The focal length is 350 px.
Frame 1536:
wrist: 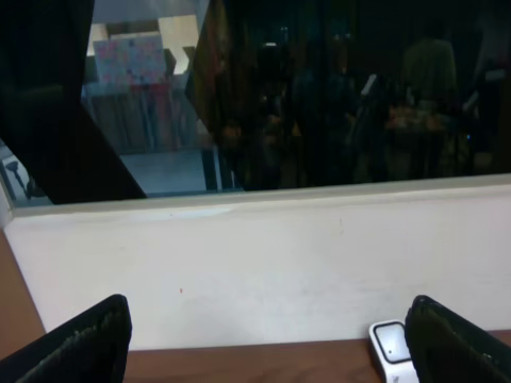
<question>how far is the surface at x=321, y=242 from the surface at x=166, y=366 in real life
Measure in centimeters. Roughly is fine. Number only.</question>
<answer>46</answer>
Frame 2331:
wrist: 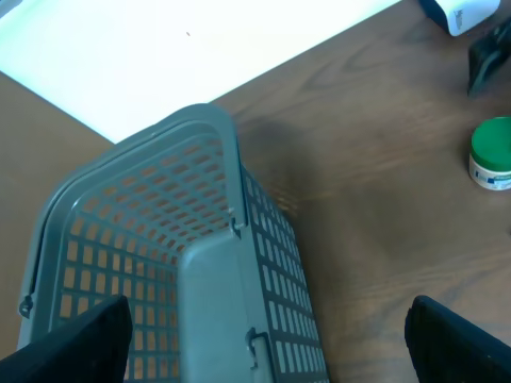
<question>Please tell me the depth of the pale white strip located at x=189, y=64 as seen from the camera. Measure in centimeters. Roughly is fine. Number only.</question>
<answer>74</answer>
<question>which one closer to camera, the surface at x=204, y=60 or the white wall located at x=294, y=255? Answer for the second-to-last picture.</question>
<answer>surface at x=204, y=60</answer>
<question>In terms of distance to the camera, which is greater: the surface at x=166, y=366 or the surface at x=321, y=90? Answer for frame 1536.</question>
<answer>surface at x=166, y=366</answer>
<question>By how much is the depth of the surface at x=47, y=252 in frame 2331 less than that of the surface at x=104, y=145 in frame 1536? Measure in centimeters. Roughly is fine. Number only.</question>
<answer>28</answer>
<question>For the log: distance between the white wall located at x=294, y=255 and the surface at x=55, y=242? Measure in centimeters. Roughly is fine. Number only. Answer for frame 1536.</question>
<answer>52</answer>
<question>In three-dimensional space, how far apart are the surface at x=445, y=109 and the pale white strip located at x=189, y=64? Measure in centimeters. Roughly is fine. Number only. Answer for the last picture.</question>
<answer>50</answer>
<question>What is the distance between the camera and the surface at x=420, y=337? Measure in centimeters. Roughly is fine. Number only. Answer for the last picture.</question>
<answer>8</answer>
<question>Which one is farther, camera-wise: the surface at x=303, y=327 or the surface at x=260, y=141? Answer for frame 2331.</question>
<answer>surface at x=260, y=141</answer>
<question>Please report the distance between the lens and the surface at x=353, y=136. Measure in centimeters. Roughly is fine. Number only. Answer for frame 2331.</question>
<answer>60</answer>
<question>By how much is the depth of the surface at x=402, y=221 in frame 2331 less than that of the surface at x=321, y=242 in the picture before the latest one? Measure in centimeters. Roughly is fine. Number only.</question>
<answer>22</answer>
